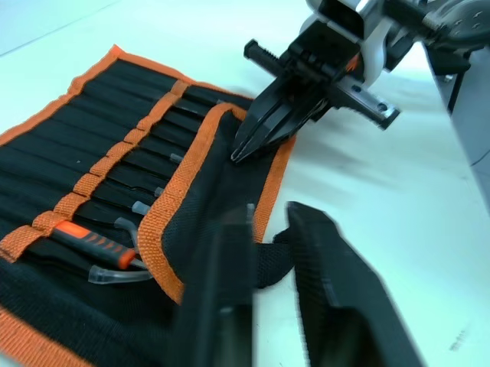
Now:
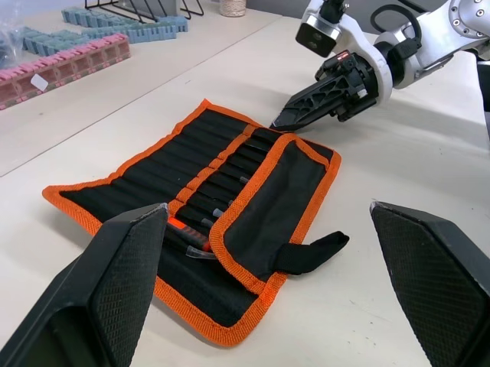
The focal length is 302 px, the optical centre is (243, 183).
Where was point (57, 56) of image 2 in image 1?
out of view
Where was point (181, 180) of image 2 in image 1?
[82, 163]
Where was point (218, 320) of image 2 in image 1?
out of view
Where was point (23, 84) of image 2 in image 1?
out of view
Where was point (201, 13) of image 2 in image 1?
out of view
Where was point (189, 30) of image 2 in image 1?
out of view
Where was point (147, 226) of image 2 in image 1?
on the gripper
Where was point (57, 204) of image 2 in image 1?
out of view
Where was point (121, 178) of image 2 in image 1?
out of view
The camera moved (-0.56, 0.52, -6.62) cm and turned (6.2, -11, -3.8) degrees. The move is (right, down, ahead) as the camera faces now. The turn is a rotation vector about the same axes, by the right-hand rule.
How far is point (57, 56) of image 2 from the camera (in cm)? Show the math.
Match in image 1: out of view, so can't triangulate
Depth by eye ~ 38.0 cm
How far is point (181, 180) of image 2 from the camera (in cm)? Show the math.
Match in image 1: (82, 163)
Lens distortion: small
Corrected for the turn = (82, 163) rotated by (-6.2, 11, 3.8) degrees = (151, 188)
Parallax in x = 151 - 181 = -30 px
Pixels from centre = 151 - 243 = -92 px
Depth = (focal length * move right - pixels from centre * move ahead) / parallax = (302 * (-0.56) - (-92) * (-6.62)) / (-30) = (-169.12 - 609.04) / (-30) = -778.16 / (-30) = 25.9 cm
